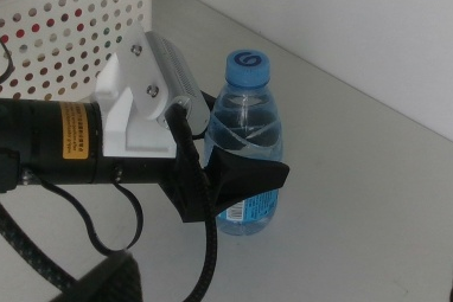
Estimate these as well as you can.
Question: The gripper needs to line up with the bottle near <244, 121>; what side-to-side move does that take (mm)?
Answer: left 25 millimetres

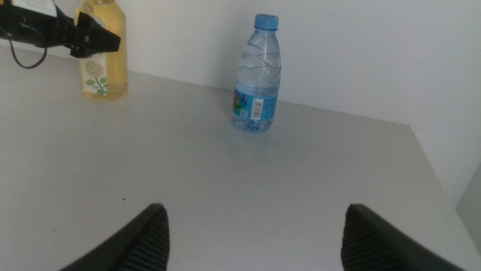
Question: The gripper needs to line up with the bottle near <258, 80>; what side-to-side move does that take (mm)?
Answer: right 18 millimetres

